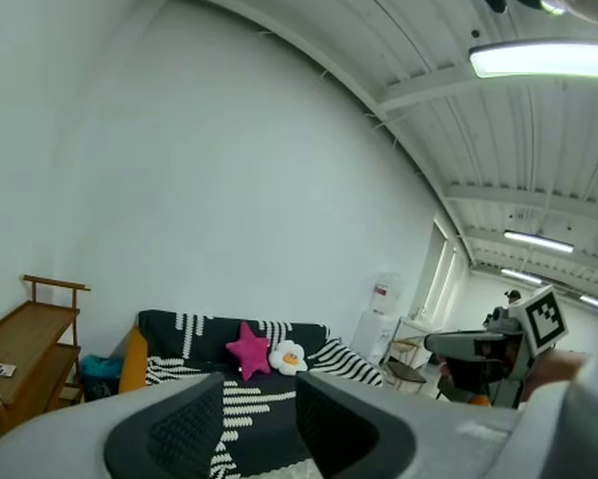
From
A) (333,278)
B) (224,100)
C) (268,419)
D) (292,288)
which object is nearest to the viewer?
(268,419)

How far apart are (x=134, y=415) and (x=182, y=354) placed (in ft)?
4.16

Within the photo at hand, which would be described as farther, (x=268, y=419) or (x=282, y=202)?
(x=282, y=202)

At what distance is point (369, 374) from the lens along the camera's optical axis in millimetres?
1375

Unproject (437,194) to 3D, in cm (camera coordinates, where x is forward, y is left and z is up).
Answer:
(308.3, -224.8, 78.9)

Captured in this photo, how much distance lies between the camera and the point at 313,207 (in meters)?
1.64

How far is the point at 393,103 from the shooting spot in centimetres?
170.1

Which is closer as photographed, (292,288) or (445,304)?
(292,288)

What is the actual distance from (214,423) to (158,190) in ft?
3.96

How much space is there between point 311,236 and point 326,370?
3.615 ft

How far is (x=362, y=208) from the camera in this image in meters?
2.03

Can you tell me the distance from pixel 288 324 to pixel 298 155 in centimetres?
133.1

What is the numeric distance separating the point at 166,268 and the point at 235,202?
593 millimetres

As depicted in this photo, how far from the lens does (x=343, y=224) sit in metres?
1.88

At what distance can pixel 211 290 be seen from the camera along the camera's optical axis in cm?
117.7

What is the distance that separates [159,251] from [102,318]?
53.4cm

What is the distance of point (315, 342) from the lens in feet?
5.51

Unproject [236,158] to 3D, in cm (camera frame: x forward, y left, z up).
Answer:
(123.2, 37.9, 52.9)

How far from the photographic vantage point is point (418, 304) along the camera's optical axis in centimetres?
358.2

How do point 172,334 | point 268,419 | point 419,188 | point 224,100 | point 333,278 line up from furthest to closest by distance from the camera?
point 419,188 → point 333,278 → point 224,100 → point 172,334 → point 268,419

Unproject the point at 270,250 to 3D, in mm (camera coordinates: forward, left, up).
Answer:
(1428, 203, -74)

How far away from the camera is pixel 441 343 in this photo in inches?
8.81

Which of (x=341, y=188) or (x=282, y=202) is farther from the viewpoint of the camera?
(x=341, y=188)
